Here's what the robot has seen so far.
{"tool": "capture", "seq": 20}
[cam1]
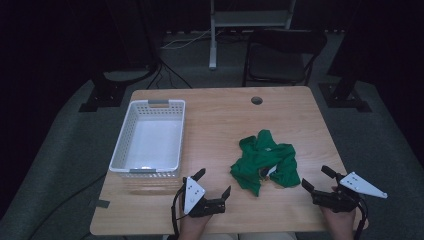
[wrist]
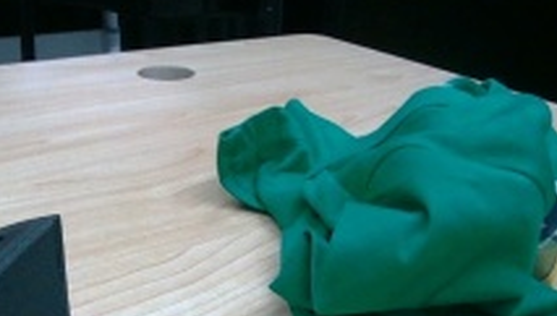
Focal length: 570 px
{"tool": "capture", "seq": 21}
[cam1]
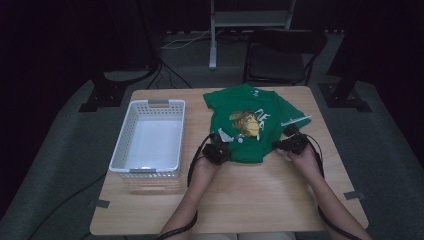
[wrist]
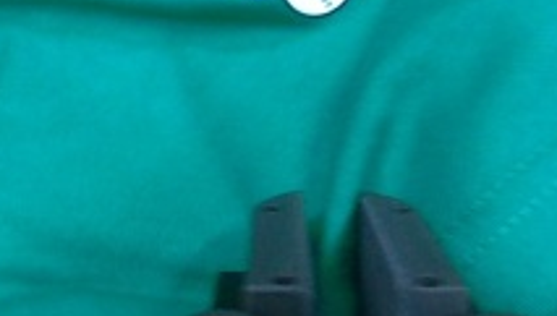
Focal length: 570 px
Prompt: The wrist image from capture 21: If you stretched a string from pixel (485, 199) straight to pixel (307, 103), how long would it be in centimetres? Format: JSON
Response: {"result_cm": 4.3}

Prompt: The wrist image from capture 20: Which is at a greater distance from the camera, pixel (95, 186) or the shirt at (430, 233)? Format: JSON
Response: {"result": "pixel (95, 186)"}

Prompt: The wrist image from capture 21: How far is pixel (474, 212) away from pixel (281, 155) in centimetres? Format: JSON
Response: {"result_cm": 3.9}

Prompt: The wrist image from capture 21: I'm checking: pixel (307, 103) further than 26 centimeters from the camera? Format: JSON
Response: {"result": false}

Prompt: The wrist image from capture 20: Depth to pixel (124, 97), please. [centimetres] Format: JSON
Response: {"result_cm": 42.7}

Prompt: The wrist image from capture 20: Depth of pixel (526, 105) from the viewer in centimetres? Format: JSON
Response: {"result_cm": 20.0}

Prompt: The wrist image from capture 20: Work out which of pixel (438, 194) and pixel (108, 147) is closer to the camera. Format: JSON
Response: {"result": "pixel (438, 194)"}

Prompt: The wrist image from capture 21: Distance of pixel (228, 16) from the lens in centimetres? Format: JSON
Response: {"result_cm": 13.4}

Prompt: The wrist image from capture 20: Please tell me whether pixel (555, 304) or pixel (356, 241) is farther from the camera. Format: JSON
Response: {"result": "pixel (555, 304)"}

